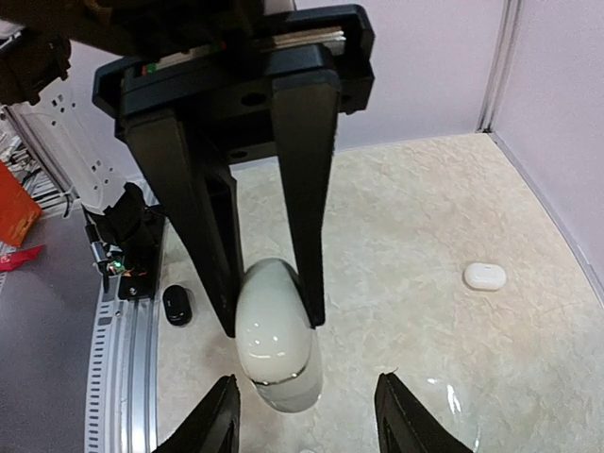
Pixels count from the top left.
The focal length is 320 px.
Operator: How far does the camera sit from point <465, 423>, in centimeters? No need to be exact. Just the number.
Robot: 31
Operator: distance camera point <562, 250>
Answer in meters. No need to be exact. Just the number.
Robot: 0.44
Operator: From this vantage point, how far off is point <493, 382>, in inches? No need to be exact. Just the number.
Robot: 13
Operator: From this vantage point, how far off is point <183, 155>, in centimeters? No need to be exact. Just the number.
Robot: 9
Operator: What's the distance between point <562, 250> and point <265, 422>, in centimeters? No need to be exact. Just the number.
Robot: 54
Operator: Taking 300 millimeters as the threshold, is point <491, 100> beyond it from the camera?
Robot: yes
